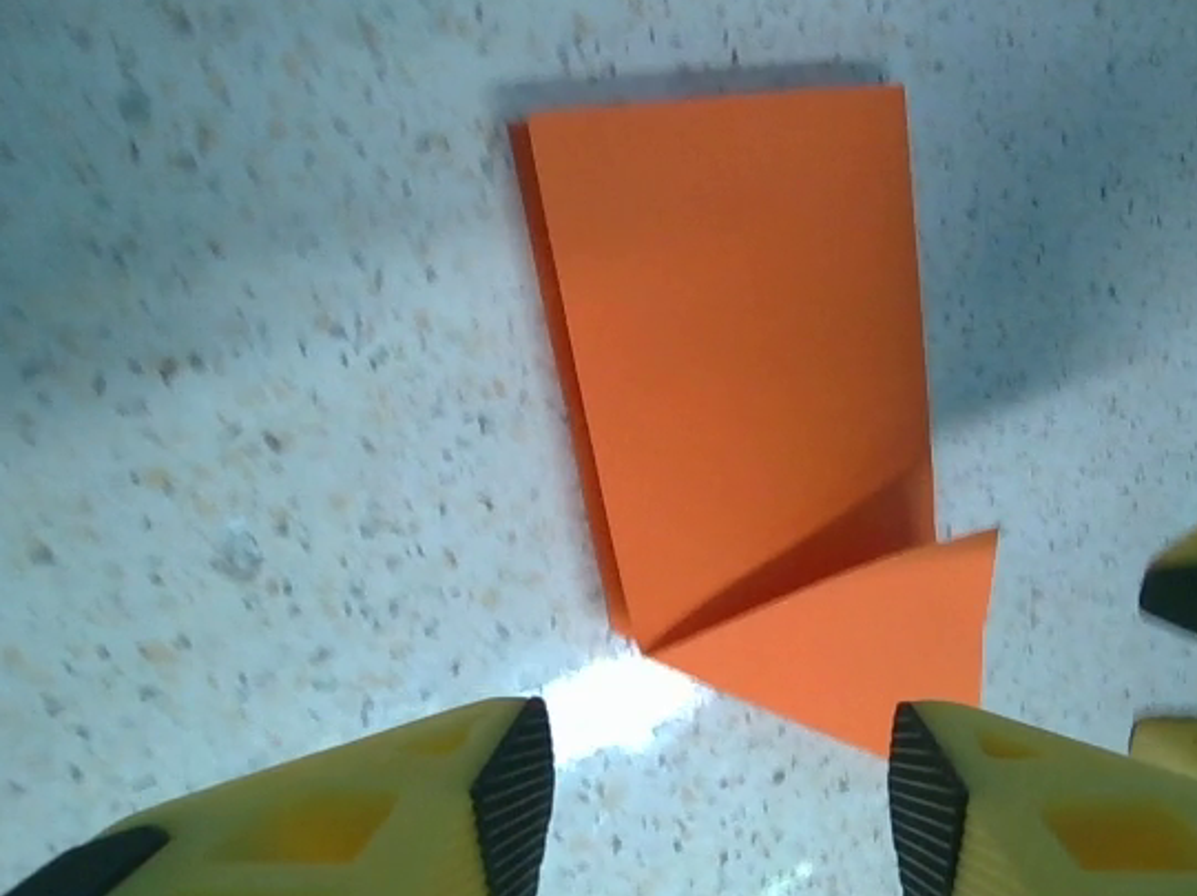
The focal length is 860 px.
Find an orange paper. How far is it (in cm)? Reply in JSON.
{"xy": [724, 240], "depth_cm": 18.3}
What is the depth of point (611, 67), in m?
0.17
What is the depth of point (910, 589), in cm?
21.2
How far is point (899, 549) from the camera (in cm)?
22.5
